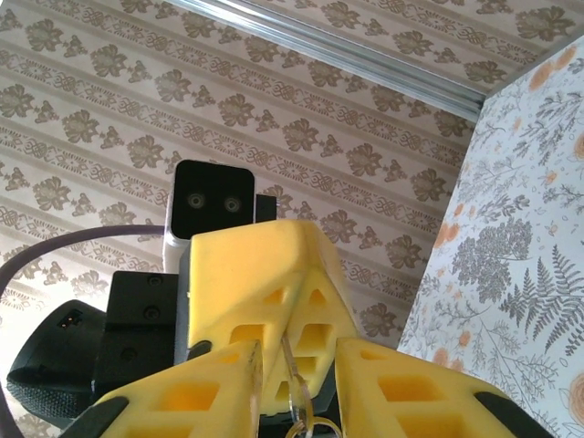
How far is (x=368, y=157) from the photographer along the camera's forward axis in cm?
70.9

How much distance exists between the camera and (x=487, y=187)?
0.506m

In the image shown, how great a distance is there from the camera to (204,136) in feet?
2.303

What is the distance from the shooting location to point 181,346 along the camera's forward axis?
0.113 metres

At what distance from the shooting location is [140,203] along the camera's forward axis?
693 millimetres

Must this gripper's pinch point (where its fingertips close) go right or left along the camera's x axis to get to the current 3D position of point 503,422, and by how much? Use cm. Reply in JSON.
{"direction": "right", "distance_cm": 3.1}

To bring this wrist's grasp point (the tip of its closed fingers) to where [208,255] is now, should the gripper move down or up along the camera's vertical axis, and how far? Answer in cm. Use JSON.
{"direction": "up", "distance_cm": 2.5}

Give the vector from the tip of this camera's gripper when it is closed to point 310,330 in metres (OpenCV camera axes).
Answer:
(0.003, -0.004, 0.008)

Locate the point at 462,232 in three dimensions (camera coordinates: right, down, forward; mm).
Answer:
(250, 20, 530)

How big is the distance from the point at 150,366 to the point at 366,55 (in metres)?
0.696

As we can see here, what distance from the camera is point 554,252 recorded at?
13.29 inches

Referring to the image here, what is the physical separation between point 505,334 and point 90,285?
689mm

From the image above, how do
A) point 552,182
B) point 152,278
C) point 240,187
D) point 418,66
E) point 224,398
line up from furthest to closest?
point 418,66, point 552,182, point 240,187, point 152,278, point 224,398

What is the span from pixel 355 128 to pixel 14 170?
0.674 metres

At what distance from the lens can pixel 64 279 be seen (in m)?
0.681

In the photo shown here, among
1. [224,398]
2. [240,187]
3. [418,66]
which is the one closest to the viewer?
[224,398]

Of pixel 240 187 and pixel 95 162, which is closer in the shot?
pixel 240 187

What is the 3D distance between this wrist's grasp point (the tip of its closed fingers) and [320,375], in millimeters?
21

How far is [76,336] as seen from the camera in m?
0.190

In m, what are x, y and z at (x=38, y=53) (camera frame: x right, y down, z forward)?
(-0.508, -0.328, 0.699)

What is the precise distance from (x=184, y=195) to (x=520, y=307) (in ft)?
1.142

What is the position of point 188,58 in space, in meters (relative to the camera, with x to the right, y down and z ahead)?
(-0.212, -0.319, 0.707)

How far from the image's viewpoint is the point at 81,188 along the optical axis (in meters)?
0.690

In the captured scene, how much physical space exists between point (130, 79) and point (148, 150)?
0.146 meters

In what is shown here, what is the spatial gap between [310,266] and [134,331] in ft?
0.290

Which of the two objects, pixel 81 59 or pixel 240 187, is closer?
pixel 240 187

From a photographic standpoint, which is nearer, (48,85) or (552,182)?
(552,182)
